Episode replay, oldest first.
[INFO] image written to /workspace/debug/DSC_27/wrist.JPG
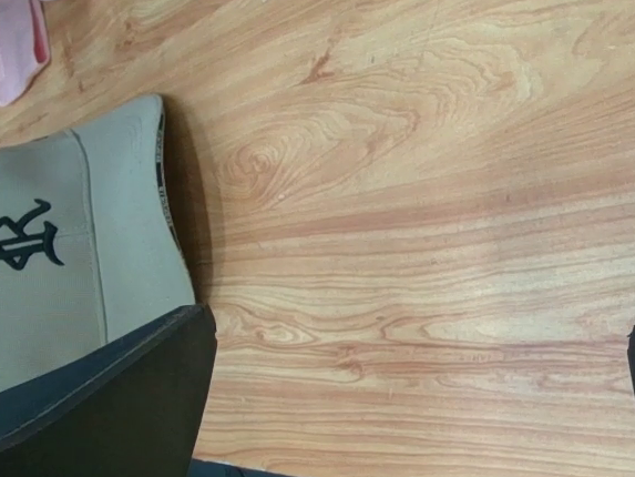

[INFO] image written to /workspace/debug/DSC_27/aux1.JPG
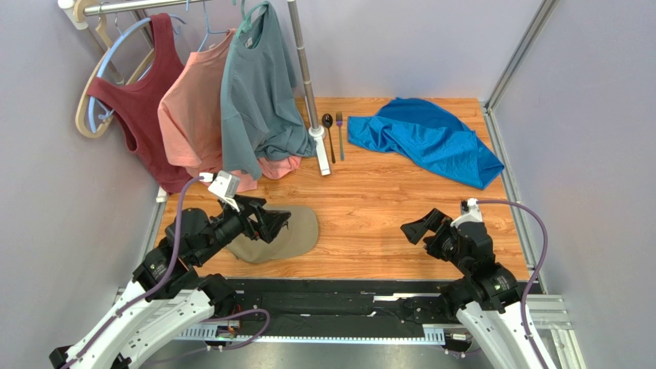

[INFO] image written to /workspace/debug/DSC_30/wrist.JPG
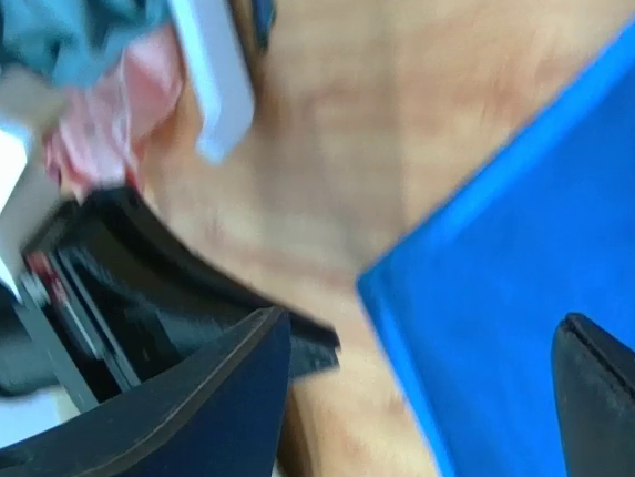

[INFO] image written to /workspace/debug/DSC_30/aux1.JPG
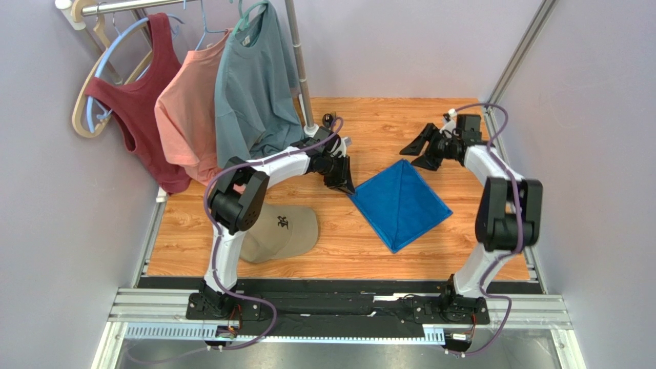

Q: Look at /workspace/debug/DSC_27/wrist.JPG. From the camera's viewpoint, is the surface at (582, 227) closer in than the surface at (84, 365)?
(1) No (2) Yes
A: (1)
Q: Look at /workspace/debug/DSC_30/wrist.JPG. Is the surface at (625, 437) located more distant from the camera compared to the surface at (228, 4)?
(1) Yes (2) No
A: (2)
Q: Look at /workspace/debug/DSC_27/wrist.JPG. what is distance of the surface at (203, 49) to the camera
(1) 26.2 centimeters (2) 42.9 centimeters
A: (2)
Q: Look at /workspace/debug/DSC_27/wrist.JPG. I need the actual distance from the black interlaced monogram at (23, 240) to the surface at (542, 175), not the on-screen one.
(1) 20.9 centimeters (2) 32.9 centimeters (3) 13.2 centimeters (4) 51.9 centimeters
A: (2)
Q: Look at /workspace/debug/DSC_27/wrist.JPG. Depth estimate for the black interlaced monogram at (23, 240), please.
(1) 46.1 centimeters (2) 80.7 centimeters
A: (1)
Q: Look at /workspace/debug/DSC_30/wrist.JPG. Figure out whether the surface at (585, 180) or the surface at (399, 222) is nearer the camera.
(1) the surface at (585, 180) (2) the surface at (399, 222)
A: (1)
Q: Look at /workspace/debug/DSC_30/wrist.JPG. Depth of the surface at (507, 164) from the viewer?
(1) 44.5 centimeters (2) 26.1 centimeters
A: (2)
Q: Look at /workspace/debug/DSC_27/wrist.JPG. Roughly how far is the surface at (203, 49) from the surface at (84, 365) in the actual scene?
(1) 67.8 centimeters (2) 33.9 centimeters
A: (2)
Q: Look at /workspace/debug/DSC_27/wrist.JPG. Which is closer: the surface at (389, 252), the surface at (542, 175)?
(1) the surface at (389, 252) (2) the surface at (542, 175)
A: (2)
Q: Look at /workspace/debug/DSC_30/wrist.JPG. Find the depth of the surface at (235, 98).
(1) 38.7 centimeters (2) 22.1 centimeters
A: (1)
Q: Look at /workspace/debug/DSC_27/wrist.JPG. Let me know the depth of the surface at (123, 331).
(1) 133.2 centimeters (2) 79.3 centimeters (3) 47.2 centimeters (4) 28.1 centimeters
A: (3)
